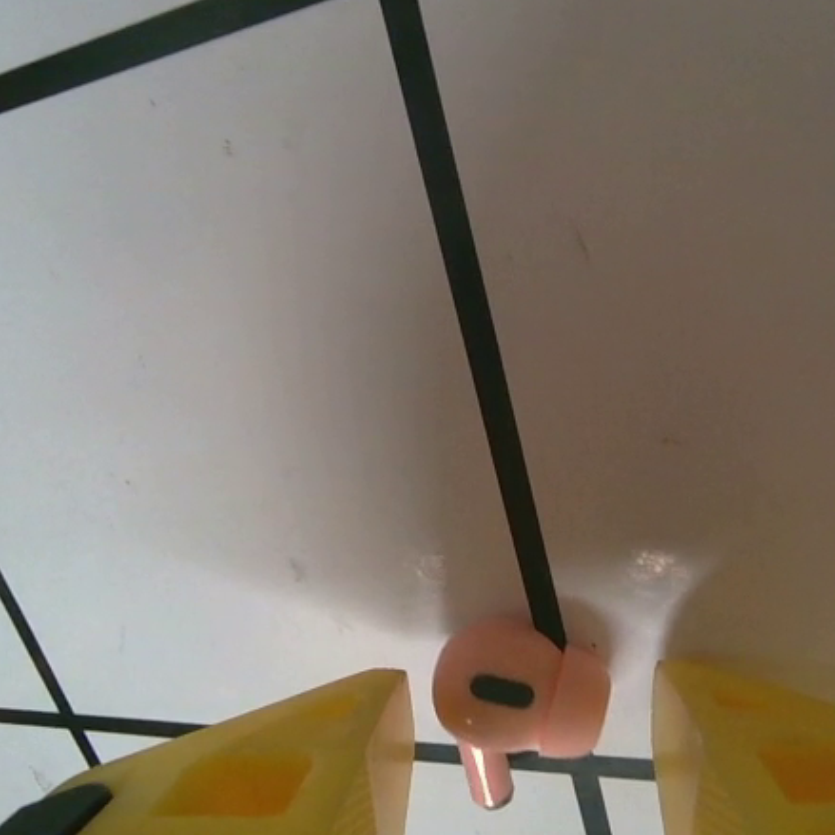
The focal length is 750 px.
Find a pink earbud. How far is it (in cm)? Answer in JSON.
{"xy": [510, 695], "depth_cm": 9.2}
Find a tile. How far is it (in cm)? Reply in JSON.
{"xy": [794, 210], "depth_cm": 6.9}
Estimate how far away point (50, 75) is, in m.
0.087
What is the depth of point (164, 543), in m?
0.113
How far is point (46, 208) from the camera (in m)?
0.095
